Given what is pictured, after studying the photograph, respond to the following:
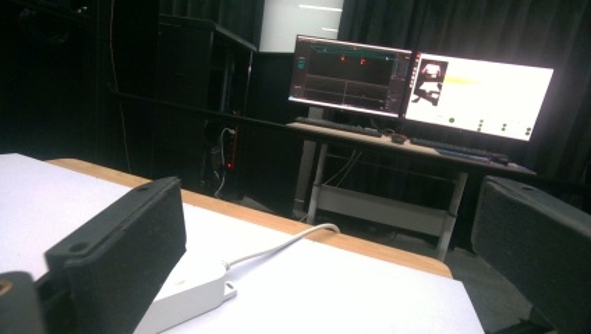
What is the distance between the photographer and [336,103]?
67.69 inches

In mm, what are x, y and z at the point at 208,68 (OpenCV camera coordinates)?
(-463, -523, 1614)

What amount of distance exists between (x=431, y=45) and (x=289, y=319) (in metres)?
2.167

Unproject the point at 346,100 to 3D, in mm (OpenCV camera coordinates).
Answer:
(288, -371, 1706)

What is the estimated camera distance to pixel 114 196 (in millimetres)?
472

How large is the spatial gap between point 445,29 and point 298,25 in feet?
3.311

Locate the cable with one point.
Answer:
(279, 247)

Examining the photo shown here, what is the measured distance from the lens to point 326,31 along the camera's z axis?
87.01 inches

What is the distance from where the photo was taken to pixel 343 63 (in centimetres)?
167.2

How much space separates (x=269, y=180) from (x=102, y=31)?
1.366 m

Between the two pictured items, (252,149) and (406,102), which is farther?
(252,149)

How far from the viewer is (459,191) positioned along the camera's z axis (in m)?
1.597

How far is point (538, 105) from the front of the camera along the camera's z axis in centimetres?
141.5

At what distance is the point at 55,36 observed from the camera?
112.8 centimetres

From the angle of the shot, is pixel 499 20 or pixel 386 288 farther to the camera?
pixel 499 20

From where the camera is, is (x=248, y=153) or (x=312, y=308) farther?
(x=248, y=153)

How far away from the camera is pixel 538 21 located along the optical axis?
5.964 feet

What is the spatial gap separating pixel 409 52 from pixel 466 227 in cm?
128.4
